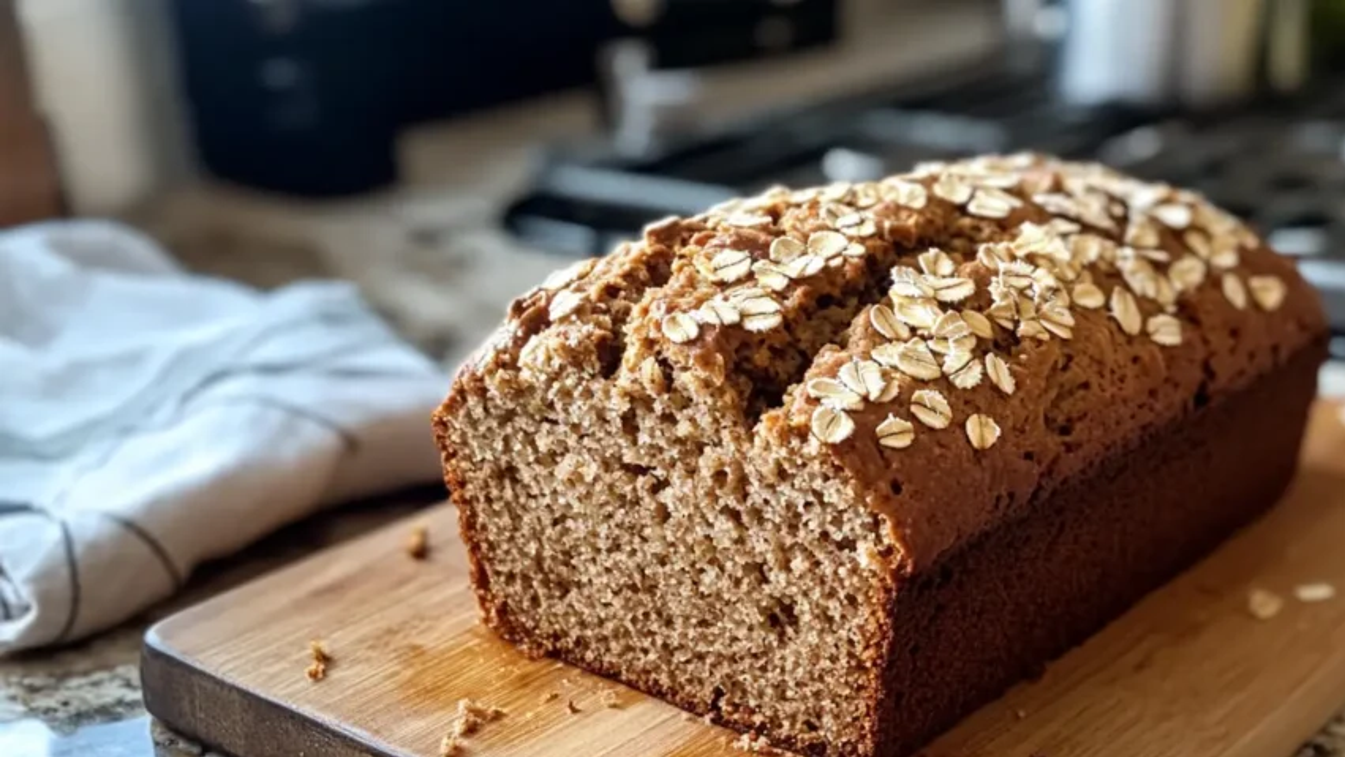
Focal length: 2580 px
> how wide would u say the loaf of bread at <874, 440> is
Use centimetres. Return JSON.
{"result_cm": 12.7}
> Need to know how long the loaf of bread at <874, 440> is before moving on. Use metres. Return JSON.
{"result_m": 0.200}
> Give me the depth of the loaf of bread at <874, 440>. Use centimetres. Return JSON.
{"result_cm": 54.9}
